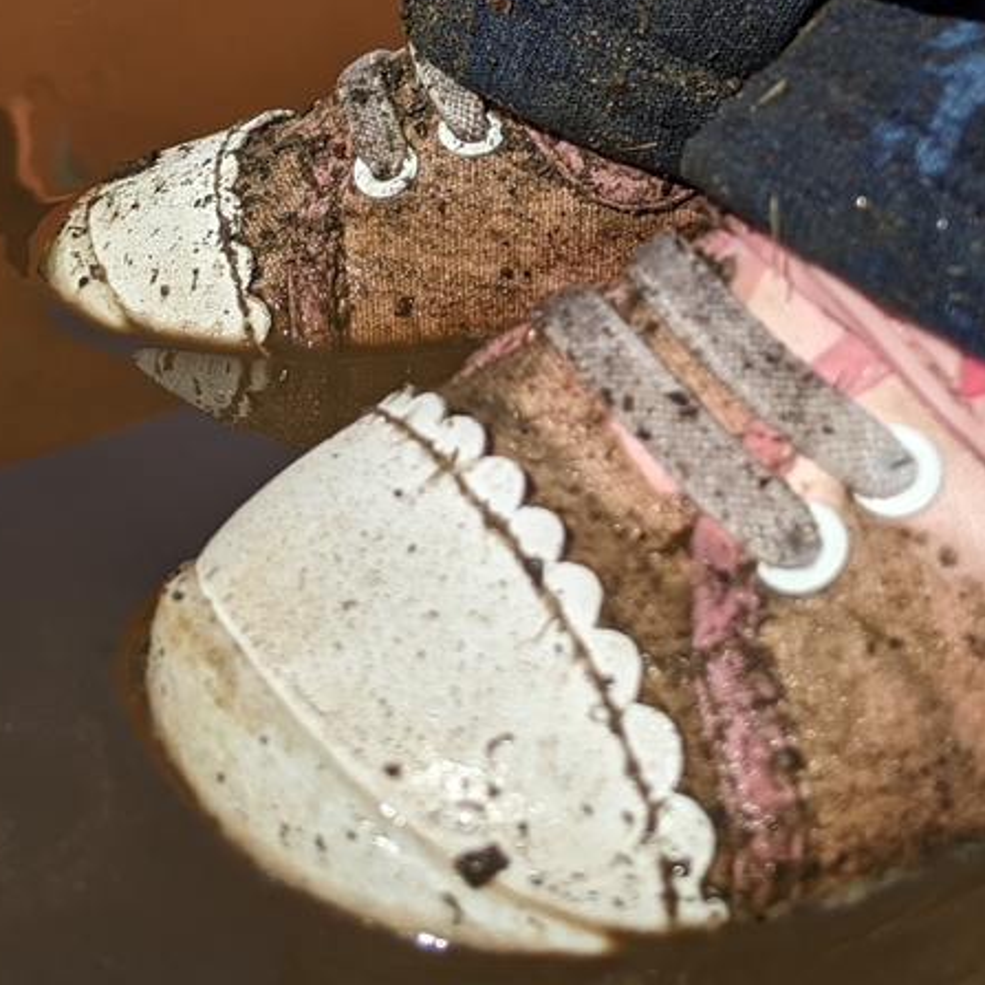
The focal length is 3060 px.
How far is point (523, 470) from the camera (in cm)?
28.9
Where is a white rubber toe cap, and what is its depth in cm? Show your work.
Location: (426, 704)
Edges: (241, 512), (655, 931)
Size in the image = sqrt((655 - 241)^2 + (931 - 512)^2) = 589 px
Real size: about 5.3 cm
Depth = focal length * real size / size in the image = 3060 * 5.3 / 589 = 27.5 cm
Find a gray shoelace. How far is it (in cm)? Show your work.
Location: (750, 384)
Edges: (571, 287), (884, 503)
Size in the image = sqrt((884 - 571)^2 + (503 - 287)^2) = 380 px
Real size: about 3.6 cm
Depth = focal length * real size / size in the image = 3060 * 3.6 / 380 = 29.0 cm
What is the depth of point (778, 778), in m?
0.279
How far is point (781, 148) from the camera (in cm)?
29.0
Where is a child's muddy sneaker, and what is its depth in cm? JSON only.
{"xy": [748, 615], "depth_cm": 28.2}
